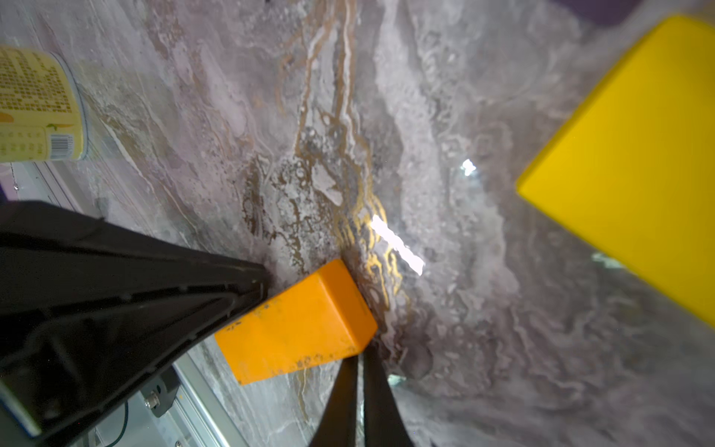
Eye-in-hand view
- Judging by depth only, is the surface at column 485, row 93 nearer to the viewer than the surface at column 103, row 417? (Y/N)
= Y
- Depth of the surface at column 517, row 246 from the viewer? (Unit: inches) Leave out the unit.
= 2.5
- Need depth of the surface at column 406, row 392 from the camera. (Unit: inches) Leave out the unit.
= 2.8
